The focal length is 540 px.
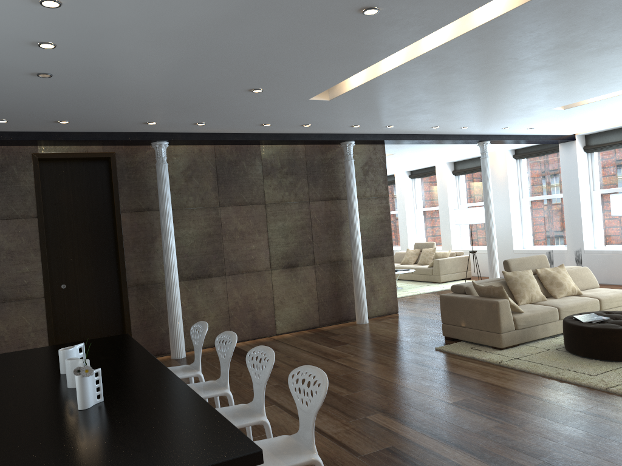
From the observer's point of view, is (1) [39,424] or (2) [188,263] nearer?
(1) [39,424]

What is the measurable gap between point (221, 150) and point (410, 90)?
3131mm

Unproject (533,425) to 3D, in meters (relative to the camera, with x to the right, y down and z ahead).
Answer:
(1.65, 1.43, 4.00)

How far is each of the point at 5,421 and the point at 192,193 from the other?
5.06 metres

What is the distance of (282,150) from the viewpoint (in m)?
8.30

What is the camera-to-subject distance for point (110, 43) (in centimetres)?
375

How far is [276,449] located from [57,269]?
206 inches

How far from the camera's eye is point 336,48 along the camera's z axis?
14.0ft

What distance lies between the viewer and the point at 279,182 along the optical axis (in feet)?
27.1

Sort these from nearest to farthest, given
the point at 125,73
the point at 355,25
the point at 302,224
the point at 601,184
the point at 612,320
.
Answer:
1. the point at 355,25
2. the point at 125,73
3. the point at 612,320
4. the point at 302,224
5. the point at 601,184

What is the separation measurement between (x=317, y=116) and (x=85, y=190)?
3247 mm

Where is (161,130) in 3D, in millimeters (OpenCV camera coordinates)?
(-1915, -1314, 6917)

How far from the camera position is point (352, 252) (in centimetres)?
856

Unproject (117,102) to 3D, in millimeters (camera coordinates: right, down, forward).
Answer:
(-1921, -1294, 5348)

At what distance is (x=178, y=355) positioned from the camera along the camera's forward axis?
717 cm

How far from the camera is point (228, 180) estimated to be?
7880 millimetres

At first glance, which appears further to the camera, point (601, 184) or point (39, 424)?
point (601, 184)

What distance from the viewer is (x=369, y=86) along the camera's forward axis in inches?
218

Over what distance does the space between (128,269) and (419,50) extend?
4717 mm

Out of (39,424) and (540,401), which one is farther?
(540,401)

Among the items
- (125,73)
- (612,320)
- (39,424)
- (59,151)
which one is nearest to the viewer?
(39,424)

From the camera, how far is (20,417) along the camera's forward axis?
2852 mm

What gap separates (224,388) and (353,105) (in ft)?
12.2
